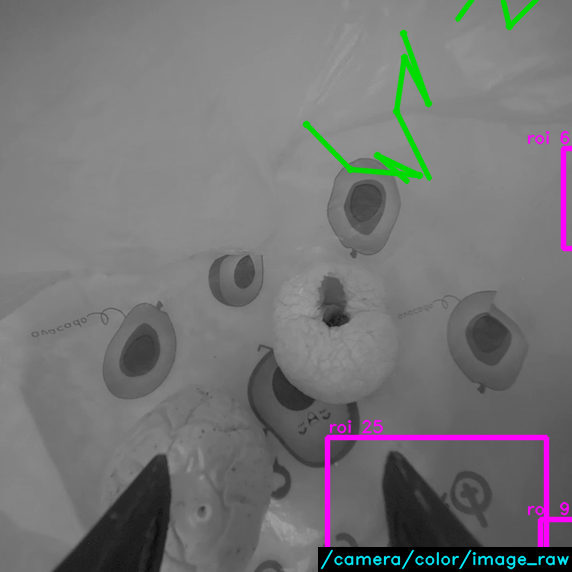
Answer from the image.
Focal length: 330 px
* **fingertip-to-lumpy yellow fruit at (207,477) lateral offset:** Left by 2cm
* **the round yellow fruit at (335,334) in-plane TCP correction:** Right by 3cm, up by 0cm
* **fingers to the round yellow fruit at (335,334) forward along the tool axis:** 6cm
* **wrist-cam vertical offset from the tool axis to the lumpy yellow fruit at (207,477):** Down by 2cm
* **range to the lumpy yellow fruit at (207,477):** 12cm
